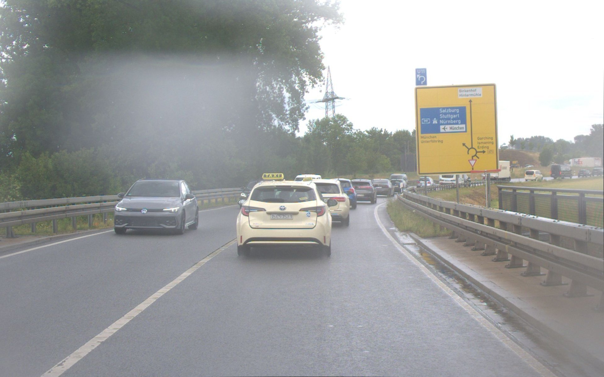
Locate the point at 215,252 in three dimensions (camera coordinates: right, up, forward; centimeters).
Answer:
(-167, -134, 2146)

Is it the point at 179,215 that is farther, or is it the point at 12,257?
the point at 179,215

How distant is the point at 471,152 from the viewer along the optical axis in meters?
54.2

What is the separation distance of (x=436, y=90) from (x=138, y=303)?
42.9 metres

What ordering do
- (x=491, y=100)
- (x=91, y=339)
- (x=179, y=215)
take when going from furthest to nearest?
1. (x=491, y=100)
2. (x=179, y=215)
3. (x=91, y=339)

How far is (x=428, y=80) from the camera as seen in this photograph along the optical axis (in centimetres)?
5439

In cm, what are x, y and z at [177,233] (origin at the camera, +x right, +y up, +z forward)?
(-327, -130, 2877)

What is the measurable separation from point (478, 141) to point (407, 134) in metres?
3.54

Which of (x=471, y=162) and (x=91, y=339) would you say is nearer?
(x=91, y=339)

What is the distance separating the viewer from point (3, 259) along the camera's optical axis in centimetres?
1934

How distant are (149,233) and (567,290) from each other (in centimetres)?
1662

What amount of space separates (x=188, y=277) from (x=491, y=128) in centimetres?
3969

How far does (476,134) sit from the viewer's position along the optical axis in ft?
178

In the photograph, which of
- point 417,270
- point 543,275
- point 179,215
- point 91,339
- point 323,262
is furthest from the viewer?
point 179,215

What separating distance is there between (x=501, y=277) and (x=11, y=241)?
1202cm

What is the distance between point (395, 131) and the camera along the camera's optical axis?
2147 inches

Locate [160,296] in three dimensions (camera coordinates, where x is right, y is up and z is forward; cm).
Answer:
(-180, -143, 1388)

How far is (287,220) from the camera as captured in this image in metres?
19.2

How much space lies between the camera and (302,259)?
19675 mm

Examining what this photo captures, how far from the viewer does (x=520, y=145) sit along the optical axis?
53.9 meters

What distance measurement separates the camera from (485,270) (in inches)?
657

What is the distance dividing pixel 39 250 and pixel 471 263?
29.2 ft

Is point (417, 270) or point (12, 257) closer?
point (417, 270)
